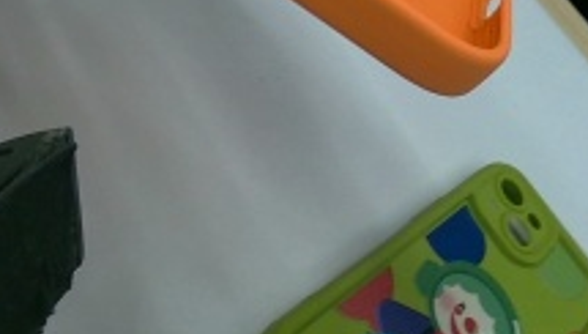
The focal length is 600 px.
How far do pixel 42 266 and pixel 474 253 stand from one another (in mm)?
172

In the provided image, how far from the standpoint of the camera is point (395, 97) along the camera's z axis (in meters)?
0.257

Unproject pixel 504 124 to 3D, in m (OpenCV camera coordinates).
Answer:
(0.103, -0.021, 0.287)

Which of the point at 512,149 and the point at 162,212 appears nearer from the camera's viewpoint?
the point at 162,212

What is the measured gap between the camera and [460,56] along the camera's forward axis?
0.104 m

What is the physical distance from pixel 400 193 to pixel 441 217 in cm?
1.9

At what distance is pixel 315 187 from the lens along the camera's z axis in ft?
0.693

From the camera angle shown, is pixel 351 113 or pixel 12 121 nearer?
pixel 12 121

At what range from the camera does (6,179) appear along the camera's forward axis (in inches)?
2.86

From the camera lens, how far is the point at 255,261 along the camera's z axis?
0.611 ft

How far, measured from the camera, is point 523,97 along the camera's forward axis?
0.308m

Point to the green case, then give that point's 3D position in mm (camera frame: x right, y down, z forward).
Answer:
[441,321], at (48, 49, 197)

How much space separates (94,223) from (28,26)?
7.0 centimetres

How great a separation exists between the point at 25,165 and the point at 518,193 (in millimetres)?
215

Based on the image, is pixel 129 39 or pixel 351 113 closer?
pixel 129 39

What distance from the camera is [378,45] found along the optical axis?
106mm

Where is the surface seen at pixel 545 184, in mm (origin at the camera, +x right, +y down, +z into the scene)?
(118, 8, 278)

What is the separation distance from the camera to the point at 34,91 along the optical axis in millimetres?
178
